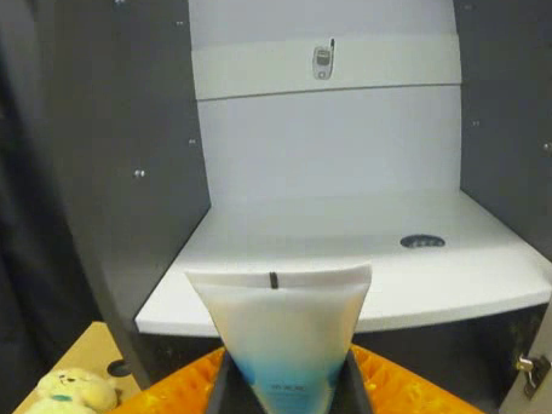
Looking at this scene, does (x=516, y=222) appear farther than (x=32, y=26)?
No

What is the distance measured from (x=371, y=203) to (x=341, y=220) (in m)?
0.063

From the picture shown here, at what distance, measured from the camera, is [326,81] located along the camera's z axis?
0.457 meters

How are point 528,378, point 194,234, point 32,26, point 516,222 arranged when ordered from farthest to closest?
1. point 32,26
2. point 194,234
3. point 516,222
4. point 528,378

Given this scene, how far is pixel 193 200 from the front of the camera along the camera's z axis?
1.453 feet

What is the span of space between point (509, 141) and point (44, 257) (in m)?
0.937

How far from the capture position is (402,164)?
48.7cm

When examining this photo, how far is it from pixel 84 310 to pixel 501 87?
954mm

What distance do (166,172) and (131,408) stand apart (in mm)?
297

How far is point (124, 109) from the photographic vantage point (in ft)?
0.924

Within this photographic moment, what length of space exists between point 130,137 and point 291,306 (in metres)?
0.242

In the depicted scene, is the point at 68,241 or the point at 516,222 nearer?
the point at 516,222

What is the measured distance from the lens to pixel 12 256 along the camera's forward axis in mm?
800

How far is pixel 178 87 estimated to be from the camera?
1.333 ft

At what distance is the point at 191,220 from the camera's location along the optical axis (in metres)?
0.433

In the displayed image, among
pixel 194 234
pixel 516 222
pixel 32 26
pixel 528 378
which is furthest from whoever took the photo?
pixel 32 26

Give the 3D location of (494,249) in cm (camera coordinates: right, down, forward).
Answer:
(19.6, 4.7, 31.8)

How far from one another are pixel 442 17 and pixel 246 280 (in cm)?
47.6

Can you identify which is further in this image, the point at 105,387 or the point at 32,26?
the point at 32,26

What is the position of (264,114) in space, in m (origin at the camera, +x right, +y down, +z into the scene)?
(-0.015, -0.131, 0.478)

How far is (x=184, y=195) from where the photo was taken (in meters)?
0.417

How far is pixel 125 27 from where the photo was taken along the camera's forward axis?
0.899ft

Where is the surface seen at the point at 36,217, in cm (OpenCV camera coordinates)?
(-55.2, 3.6, 80.0)
